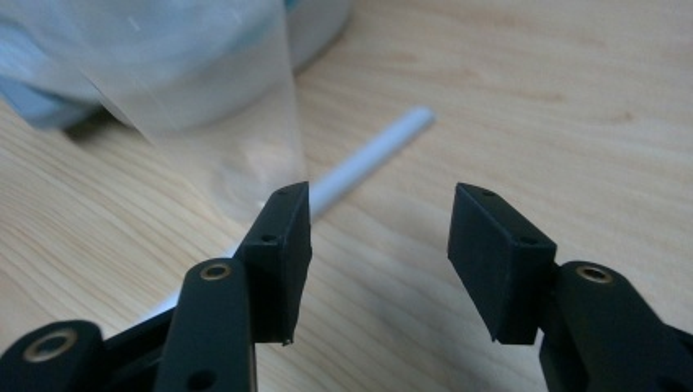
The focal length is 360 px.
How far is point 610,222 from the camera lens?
0.15 metres

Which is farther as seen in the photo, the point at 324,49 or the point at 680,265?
the point at 324,49

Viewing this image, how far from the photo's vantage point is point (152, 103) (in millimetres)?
172

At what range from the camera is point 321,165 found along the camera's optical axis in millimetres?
178

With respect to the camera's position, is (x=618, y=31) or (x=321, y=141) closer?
(x=321, y=141)

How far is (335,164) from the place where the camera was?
17.8 cm

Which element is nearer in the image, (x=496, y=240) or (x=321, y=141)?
(x=496, y=240)

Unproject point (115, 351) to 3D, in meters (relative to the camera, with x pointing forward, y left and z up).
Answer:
(0.060, 0.039, -0.027)

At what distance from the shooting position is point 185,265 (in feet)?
0.50

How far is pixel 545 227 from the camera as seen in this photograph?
0.15 m

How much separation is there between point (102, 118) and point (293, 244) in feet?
0.65

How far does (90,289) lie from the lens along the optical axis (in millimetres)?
150

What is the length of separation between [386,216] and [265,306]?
3.58 inches

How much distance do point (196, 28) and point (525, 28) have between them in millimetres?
200

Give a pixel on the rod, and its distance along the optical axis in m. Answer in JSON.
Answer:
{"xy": [371, 155], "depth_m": 0.170}

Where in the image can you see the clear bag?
(221, 98)

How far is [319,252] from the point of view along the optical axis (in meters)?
0.15

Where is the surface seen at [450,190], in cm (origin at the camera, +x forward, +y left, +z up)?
(16.3, -4.8, 0.2)

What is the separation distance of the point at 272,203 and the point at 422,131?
11.7cm
